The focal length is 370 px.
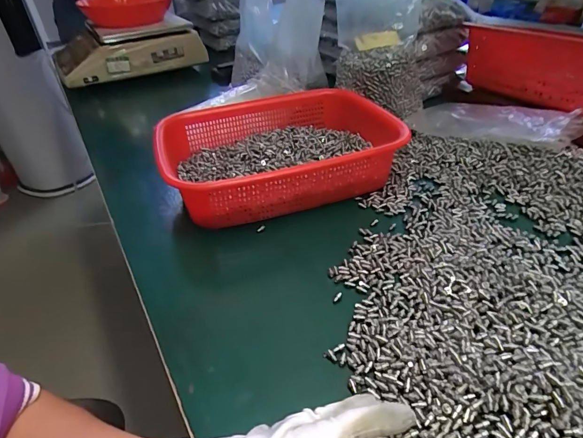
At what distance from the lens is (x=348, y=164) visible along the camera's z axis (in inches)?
15.89

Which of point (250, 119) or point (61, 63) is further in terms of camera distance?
point (61, 63)

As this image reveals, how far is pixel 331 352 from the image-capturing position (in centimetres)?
28.5

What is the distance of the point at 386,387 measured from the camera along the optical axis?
264mm

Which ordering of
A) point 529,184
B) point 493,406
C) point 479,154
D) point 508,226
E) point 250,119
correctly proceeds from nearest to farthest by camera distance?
point 493,406
point 508,226
point 529,184
point 479,154
point 250,119

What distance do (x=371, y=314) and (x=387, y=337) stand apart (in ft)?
0.086

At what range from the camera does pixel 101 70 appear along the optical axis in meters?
0.881

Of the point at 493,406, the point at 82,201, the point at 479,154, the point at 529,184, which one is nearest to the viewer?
the point at 493,406

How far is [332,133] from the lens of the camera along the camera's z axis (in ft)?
1.743

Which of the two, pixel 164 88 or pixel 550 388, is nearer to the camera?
pixel 550 388

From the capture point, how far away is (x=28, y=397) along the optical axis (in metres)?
0.274

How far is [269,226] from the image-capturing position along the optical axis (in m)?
0.415

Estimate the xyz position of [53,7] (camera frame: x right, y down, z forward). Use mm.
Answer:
(-1247, -1106, 1867)

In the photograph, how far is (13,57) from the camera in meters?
2.125

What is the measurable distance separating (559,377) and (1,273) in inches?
97.14

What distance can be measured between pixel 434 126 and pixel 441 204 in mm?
165

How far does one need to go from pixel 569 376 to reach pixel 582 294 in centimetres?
9.7

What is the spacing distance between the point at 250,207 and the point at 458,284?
0.706 feet

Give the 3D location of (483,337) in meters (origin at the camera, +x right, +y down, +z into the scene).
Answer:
(0.145, 0.090, 0.289)

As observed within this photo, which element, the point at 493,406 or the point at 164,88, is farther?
the point at 164,88

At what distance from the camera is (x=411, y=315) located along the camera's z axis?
12.19 inches

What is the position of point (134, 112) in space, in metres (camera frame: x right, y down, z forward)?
(-0.411, -0.277, 0.944)

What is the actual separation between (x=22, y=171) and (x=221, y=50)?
6.029 feet
